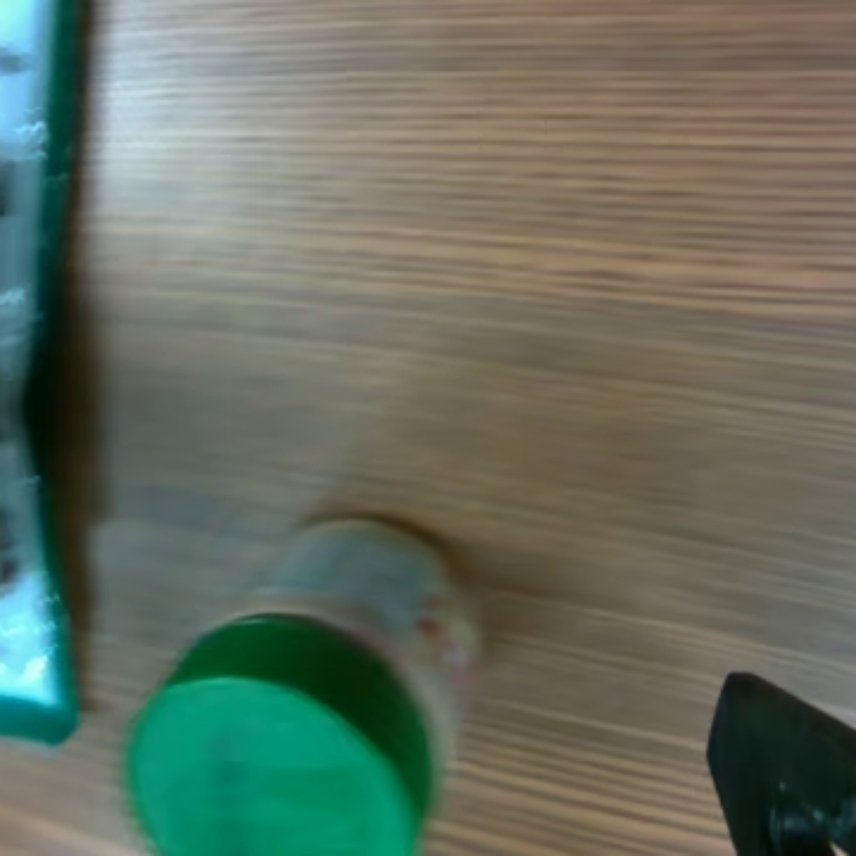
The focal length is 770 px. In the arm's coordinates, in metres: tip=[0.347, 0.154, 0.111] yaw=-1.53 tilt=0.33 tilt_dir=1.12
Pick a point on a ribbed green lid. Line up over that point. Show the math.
Ribbed green lid: at (281, 750)
Spot straight below the gripper: (472, 439)
Gap right in the picture ≈ -0.024 m
Gap up in the picture ≈ -0.042 m
Picture right, in the arm's axes = (cos(yaw), sin(yaw)) = (cos(-1.53), sin(-1.53)) = (0.041, -0.999)
Picture up, in the arm's axes = (-sin(yaw), cos(yaw)) = (0.999, 0.041)
Move = gap right × picture right + gap up × picture up = -0.024 × (0.041, -0.999) + (-0.042) × (0.999, 0.041) = (-0.043, 0.022) m
New position = tip + move = (0.347, 0.154) + (-0.043, 0.022) = (0.304, 0.176) m
Length of the move = √((-0.043)² + 0.022²) = 0.048 m
Lined up already (within 0.02 m)? 0.048 ≥ 0.02, so no
